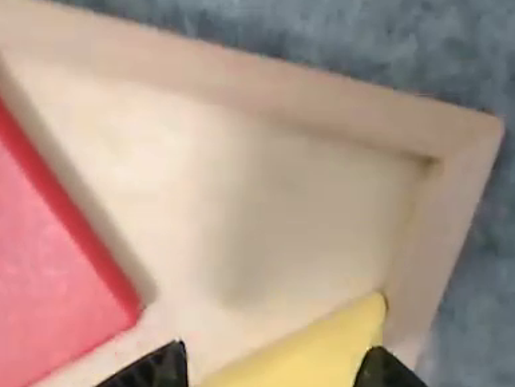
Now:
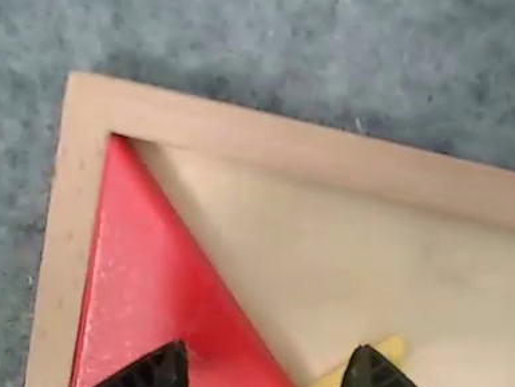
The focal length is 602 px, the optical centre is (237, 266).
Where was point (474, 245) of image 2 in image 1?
[309, 148]
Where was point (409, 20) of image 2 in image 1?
out of view
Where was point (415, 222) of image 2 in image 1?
[250, 125]
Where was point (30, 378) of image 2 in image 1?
out of view
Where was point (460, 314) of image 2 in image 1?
[300, 217]
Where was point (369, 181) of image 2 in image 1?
[200, 81]
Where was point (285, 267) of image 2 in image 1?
[125, 172]
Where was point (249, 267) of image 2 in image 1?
[89, 173]
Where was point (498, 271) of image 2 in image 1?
[334, 173]
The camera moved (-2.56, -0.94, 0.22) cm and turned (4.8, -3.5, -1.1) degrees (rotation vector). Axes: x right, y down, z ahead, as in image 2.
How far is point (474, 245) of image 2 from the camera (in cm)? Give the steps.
Same point in image 1: (309, 148)
Lens distortion: small
Corrected for the turn = (309, 148) rotated by (-4.8, 3.5, 1.1) degrees = (347, 201)
Parallax in x = 347 − 474 = -127 px
Pixels from centre = 347 − 237 = 110 px
Depth = (focal length × move right − pixels from centre × move ahead) / parallax = (602 × (-2.56) − 110 × 0.22) / (-127) = (-1541.12 − 24.2) / (-127) = -1565.32 / (-127) = 12.3 cm
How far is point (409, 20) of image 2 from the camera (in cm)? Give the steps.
Same point in image 1: out of view, so can't triangulate
Estimated depth ≈ 11.6 cm
